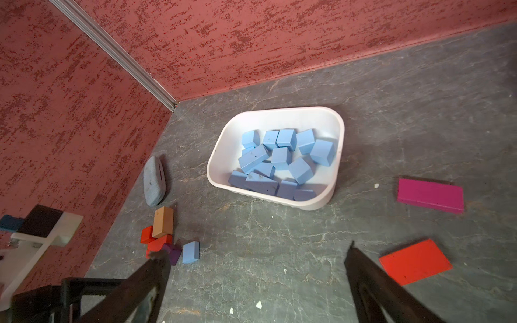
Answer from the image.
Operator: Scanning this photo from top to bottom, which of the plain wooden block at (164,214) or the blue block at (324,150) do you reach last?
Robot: The plain wooden block
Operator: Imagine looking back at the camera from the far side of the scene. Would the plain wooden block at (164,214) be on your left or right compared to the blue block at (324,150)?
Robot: Right
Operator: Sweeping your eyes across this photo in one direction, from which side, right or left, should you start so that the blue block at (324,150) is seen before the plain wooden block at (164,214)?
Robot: Right
